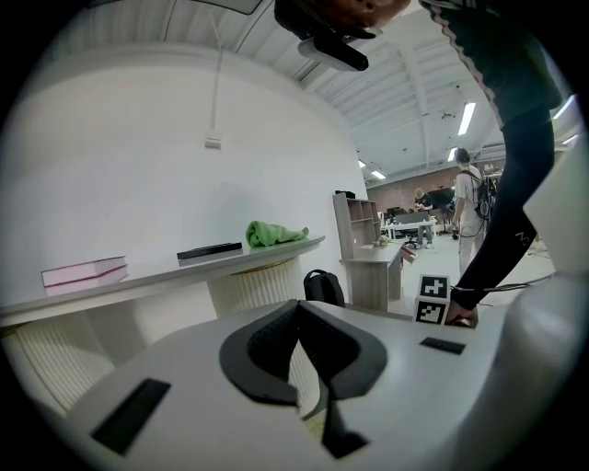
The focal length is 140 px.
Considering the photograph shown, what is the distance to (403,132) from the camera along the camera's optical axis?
7.105ft

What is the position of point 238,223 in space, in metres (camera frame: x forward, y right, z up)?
(0.661, -0.274, 0.052)

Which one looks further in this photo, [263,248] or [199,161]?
[199,161]

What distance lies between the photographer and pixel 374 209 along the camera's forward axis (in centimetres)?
161.7

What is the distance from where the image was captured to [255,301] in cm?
26.9

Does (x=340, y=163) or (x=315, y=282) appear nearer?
(x=315, y=282)

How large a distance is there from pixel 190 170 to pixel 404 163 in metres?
5.85

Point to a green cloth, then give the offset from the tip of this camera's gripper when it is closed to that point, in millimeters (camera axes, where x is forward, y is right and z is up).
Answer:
(271, 234), offset (168, -55, 52)

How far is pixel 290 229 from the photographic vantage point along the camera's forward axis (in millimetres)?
861

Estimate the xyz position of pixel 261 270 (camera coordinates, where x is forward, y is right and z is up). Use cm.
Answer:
(27.7, -6.6, -7.7)

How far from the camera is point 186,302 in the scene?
0.48 meters

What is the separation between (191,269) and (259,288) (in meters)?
0.15

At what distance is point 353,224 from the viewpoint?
141.8 centimetres

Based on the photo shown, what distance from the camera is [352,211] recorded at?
137.0 cm

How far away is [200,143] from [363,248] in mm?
1623

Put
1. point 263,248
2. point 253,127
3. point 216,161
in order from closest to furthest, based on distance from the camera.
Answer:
point 263,248, point 216,161, point 253,127

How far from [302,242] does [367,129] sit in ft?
10.38

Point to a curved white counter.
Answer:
(166,272)

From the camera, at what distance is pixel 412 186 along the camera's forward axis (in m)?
4.28
